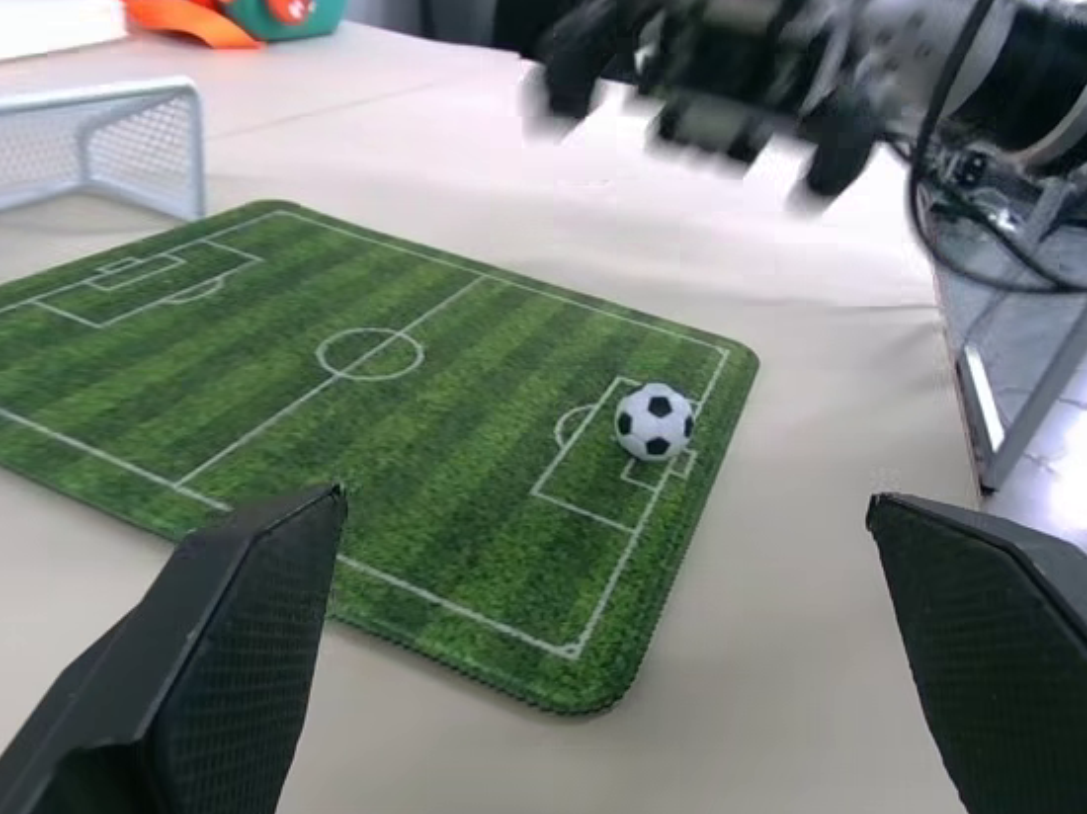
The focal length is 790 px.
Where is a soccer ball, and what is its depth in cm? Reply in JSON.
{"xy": [653, 415], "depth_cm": 21.8}
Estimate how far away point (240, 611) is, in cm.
7.1
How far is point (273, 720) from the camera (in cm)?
7.9
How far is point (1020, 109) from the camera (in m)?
0.312
